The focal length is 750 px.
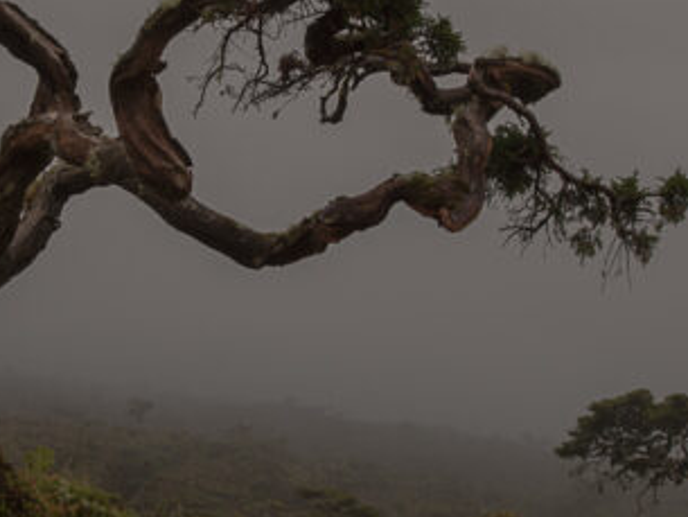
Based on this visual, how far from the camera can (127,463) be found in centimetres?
5984

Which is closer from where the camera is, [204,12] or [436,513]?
[204,12]

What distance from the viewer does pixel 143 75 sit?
820 cm

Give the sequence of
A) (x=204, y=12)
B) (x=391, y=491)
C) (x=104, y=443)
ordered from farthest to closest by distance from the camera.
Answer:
(x=391, y=491) → (x=104, y=443) → (x=204, y=12)

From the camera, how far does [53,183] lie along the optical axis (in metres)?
9.29

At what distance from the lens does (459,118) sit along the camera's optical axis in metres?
9.40

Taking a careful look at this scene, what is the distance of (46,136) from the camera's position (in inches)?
343

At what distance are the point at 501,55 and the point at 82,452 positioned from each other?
59.2 m

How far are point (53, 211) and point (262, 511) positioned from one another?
41.8 meters

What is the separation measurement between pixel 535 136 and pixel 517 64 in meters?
1.16

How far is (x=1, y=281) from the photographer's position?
30.8ft

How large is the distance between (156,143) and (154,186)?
54 centimetres

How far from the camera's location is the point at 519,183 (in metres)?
10.9

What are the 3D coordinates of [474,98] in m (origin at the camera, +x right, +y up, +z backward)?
(1.53, 2.02, -9.56)

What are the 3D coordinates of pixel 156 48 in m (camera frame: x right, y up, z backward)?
(-2.13, 2.40, -8.11)

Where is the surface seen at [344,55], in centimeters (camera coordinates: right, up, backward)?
(-3, 255, -926)

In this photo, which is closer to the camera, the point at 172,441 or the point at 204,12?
the point at 204,12

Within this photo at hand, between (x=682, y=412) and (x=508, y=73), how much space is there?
35.7 metres

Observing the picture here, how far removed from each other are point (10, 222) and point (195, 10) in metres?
3.60

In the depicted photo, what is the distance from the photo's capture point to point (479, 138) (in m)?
9.19

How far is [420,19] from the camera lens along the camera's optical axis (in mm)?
8894

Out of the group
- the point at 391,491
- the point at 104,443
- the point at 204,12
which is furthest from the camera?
the point at 391,491
